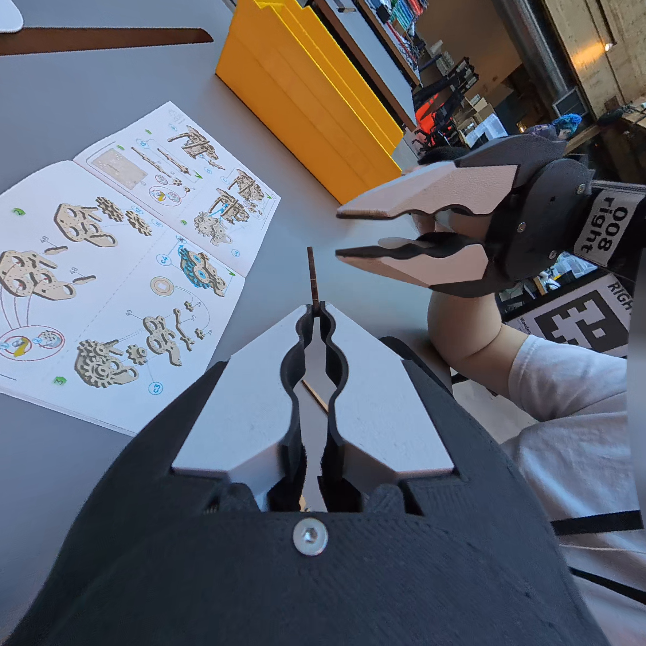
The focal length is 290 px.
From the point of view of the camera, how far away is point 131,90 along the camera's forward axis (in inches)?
10.81

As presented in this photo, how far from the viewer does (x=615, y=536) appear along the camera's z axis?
0.993ft

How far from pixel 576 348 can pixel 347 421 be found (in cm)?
47.2

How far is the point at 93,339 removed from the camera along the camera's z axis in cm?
16.5

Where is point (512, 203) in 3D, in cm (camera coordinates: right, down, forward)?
(11.3, -7.1, 18.1)

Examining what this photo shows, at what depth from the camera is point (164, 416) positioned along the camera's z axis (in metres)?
0.08

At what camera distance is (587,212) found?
19.1cm

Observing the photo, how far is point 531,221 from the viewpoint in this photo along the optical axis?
18.4 cm

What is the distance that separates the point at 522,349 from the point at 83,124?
536 mm

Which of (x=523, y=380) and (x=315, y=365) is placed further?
(x=523, y=380)

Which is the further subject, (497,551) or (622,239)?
(622,239)

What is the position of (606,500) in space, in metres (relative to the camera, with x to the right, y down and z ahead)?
(0.309, 0.196, 0.319)

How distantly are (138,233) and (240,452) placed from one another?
7.97 inches

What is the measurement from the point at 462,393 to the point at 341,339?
2473 mm

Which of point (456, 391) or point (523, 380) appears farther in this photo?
point (456, 391)

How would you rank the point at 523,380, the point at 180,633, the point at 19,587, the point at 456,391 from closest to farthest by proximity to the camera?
the point at 180,633 → the point at 19,587 → the point at 523,380 → the point at 456,391

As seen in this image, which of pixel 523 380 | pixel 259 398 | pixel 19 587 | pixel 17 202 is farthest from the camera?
pixel 523 380

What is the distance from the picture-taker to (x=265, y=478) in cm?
6.9

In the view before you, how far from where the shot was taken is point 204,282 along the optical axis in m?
0.23

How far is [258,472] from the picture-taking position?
66 millimetres

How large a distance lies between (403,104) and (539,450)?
1.72m

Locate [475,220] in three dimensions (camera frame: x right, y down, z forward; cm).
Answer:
(10.0, -6.6, 19.7)

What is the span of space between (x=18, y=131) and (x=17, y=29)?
0.328ft
